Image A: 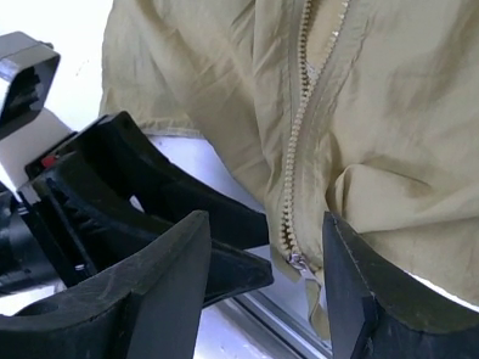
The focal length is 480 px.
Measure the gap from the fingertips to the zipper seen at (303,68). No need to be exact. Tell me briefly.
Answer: Estimated at 16 cm.
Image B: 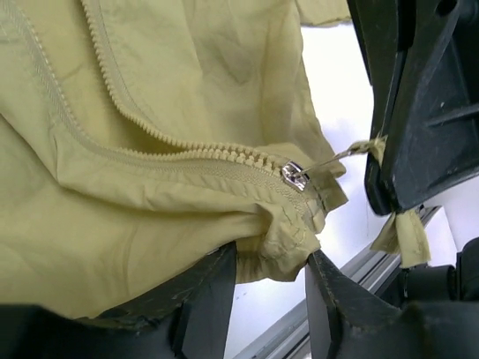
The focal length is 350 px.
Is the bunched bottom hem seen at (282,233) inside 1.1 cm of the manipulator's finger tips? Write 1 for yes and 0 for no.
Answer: 0
